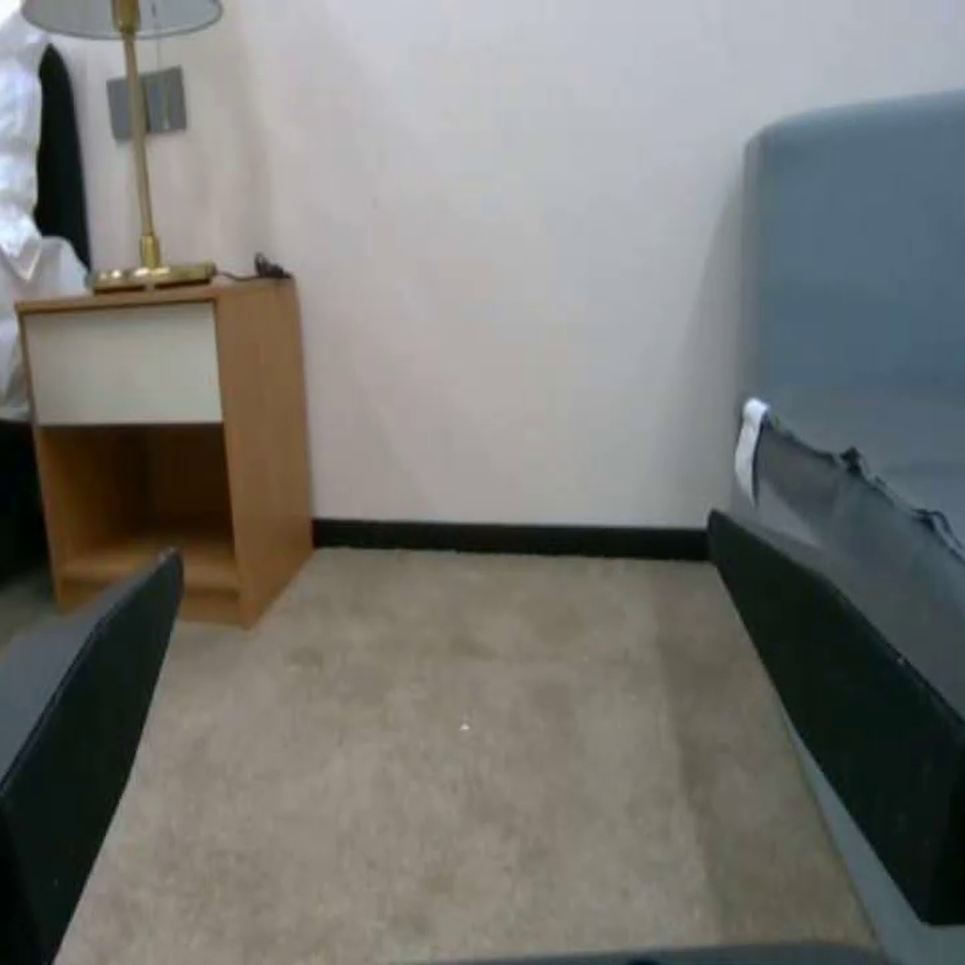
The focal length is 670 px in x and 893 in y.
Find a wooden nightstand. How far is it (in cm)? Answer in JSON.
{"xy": [165, 393], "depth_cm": 107.7}
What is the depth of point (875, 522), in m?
0.501
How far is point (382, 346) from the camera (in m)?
1.321
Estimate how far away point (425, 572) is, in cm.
128.2
